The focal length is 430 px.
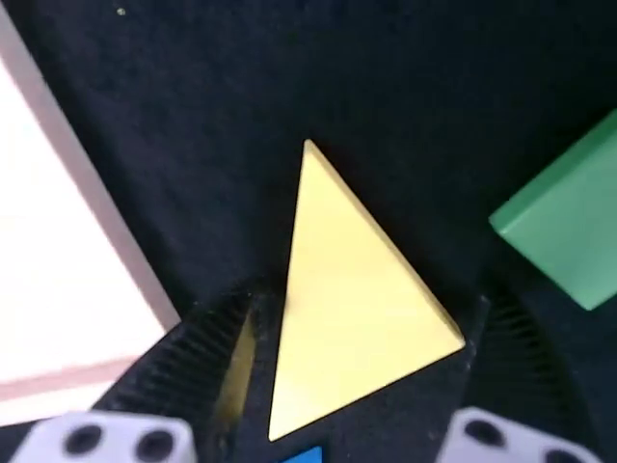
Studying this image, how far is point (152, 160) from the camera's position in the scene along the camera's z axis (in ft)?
0.363

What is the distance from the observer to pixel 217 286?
12.6 centimetres

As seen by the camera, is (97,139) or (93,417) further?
(97,139)

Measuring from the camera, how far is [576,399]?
0.277 ft

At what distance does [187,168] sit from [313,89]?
3.8 cm

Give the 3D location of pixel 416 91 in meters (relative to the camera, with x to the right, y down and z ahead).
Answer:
(0.022, -0.032, 0.099)

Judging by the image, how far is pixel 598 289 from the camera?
4.28 inches

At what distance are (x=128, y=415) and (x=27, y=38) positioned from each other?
8.6cm

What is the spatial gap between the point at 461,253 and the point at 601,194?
0.112 feet

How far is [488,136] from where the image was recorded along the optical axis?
102mm

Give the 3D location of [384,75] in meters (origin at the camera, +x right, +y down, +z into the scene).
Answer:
(0.015, -0.035, 0.098)

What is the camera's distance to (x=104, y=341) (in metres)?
0.132

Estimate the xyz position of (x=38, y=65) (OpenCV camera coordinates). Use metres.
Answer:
(-0.066, -0.039, 0.102)

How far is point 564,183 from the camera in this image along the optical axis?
9.8 centimetres

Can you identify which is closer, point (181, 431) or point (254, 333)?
point (181, 431)

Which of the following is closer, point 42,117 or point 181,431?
point 181,431

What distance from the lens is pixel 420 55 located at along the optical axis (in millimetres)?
96

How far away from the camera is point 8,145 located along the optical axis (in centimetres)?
10.5

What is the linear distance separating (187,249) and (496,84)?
3.48 inches

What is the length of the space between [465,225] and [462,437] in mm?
55

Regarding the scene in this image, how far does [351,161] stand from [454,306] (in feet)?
0.169
